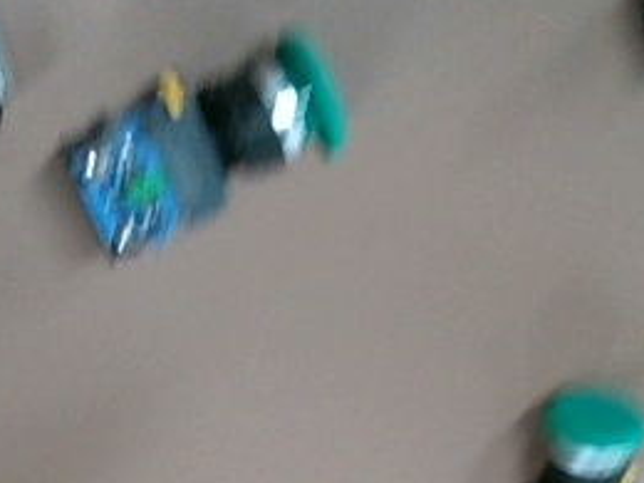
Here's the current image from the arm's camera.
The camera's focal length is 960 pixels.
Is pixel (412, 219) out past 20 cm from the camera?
Yes.
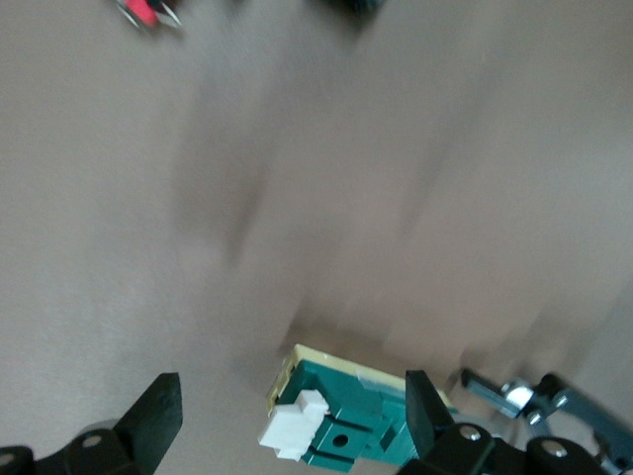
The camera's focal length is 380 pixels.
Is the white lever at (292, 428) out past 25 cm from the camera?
No.
